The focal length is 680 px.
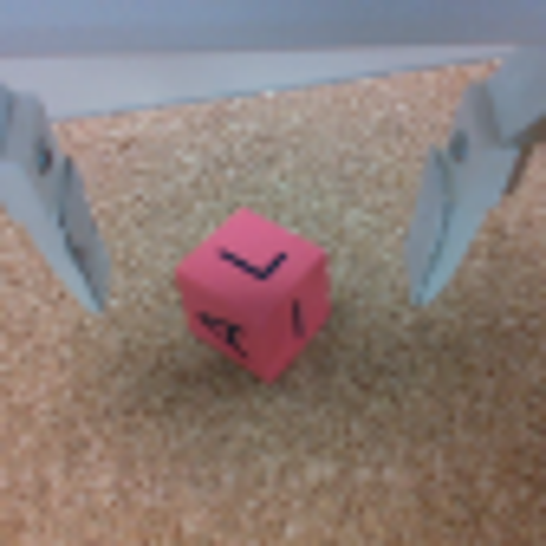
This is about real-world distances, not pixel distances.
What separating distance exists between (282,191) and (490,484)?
0.139m

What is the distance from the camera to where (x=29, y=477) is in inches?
8.25

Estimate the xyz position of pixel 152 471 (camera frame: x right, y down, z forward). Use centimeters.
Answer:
(-3.8, 6.0, 20.8)

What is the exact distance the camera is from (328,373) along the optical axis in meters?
0.224

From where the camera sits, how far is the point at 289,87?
322 mm

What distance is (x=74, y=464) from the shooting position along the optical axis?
0.211m

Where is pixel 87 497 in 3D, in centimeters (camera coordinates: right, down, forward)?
(-5.7, 6.6, 20.4)

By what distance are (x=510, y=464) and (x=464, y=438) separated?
0.014 m

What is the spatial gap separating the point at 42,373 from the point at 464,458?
14.0cm

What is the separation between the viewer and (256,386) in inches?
8.79

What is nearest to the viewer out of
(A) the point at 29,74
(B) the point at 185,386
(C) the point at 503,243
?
(B) the point at 185,386

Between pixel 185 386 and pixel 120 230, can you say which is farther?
pixel 120 230

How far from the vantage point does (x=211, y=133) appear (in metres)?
0.306

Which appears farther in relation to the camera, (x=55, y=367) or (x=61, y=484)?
(x=55, y=367)

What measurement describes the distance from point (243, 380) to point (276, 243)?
0.047 m

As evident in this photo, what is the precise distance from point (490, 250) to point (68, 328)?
15.6cm

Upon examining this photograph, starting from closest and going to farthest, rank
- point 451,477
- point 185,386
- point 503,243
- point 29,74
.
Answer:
point 451,477, point 185,386, point 503,243, point 29,74

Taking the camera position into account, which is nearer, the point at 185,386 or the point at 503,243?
the point at 185,386

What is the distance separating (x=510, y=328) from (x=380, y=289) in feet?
0.149

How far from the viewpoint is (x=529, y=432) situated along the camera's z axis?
0.206 metres

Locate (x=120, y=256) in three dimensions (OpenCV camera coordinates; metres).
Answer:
(-0.061, -0.007, 0.264)

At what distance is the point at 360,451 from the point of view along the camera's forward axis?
0.677ft

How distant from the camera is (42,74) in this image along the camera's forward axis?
337mm
